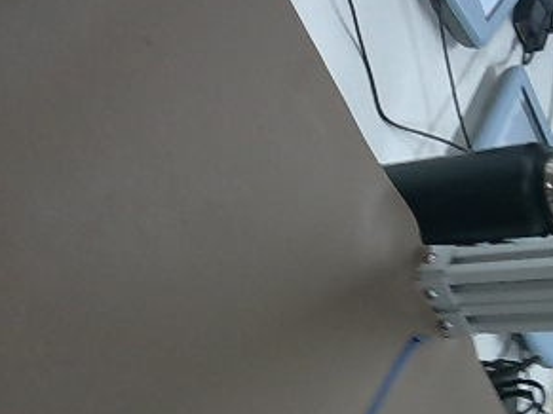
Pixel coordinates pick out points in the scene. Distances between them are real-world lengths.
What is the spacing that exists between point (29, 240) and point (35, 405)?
7.5cm

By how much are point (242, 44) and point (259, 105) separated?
0.037 meters

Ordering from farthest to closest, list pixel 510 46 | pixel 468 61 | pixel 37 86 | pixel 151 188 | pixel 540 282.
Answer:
pixel 510 46, pixel 468 61, pixel 540 282, pixel 151 188, pixel 37 86

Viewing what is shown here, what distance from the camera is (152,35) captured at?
0.474 m

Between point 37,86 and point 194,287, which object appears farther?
point 194,287

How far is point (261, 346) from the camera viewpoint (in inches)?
21.42

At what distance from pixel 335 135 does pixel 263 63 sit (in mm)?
88

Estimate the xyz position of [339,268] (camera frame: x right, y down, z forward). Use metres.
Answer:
(0.043, 0.043, 0.613)

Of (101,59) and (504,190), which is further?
(504,190)

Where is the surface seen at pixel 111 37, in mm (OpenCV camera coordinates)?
(-79, -81, 450)

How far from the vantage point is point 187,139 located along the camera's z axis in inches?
19.46

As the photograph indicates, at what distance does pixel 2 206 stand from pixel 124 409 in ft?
0.403

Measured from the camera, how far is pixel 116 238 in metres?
0.452

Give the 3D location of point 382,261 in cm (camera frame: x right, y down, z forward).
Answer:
(7.8, 4.0, 65.0)

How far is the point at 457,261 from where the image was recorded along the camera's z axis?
1.934ft

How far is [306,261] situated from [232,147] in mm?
101

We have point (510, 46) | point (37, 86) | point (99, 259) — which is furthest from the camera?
point (510, 46)

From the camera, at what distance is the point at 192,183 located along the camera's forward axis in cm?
49.8

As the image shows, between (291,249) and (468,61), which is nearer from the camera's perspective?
(291,249)

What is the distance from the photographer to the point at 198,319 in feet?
1.640

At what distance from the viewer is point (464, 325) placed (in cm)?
62.3

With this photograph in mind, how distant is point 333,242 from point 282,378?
0.340 feet

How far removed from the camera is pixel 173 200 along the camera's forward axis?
48.6cm
